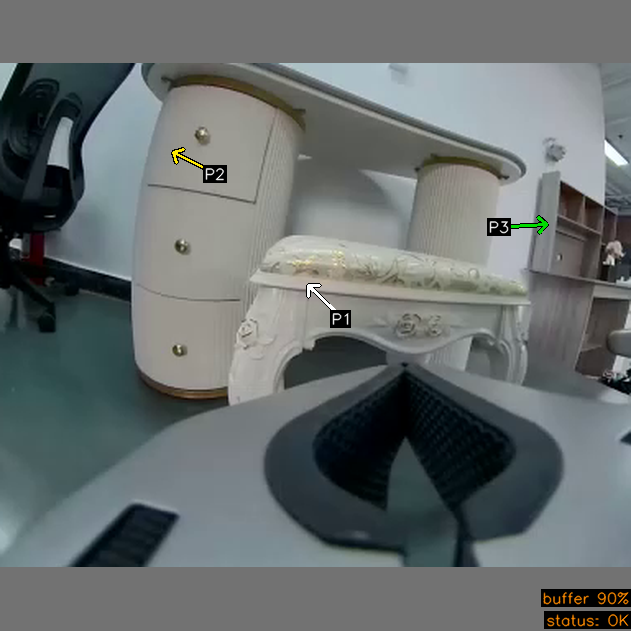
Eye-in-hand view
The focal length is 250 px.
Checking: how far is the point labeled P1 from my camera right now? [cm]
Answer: 22.0
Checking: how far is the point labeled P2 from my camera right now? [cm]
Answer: 41.3
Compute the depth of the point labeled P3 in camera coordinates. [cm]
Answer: 99.1
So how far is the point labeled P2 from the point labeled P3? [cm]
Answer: 177.4
